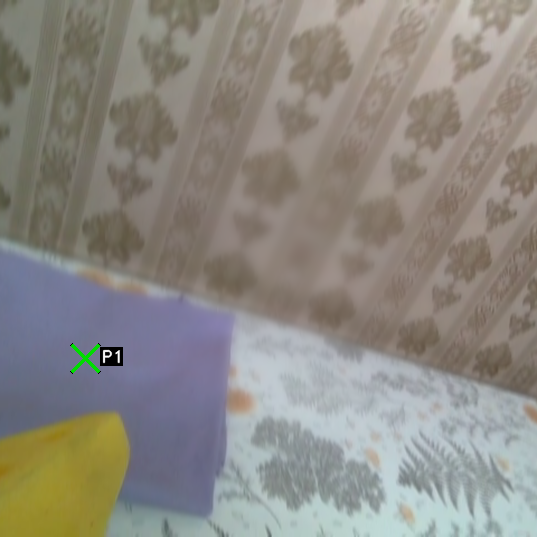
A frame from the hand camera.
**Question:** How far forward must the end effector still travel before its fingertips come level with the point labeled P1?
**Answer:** The approach-axis offset between the TCP and the point labeled P1 is 21.2 centimetres.

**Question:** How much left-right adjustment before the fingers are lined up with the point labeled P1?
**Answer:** The left/right displacement of the point labeled P1 relative to the tool tip is 20.3 centimetres to the left.

